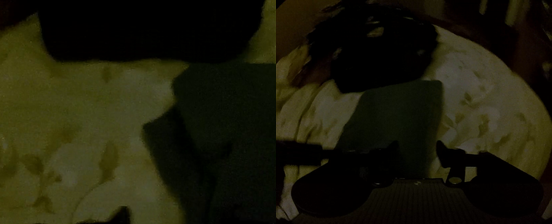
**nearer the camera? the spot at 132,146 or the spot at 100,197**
spot at 100,197

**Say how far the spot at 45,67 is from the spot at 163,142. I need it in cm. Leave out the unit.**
17.4

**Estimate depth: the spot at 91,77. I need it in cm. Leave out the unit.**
28.1

